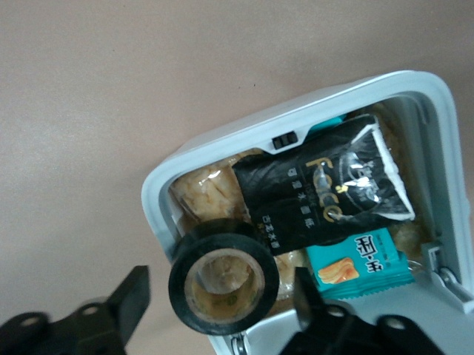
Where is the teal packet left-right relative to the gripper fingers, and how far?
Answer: 7.9 cm to the right.
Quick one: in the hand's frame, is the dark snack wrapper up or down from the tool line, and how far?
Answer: 5.9 cm up.
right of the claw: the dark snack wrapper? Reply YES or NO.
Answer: YES.
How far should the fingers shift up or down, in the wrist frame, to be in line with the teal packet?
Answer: 1.2 cm up.
